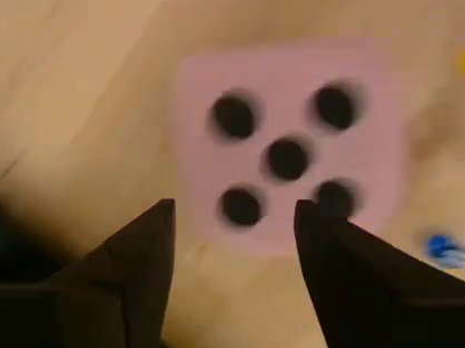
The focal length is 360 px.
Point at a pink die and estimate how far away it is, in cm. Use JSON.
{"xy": [287, 142], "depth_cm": 20.1}
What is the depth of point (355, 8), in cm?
18.2
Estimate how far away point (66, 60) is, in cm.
19.6
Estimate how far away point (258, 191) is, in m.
0.209
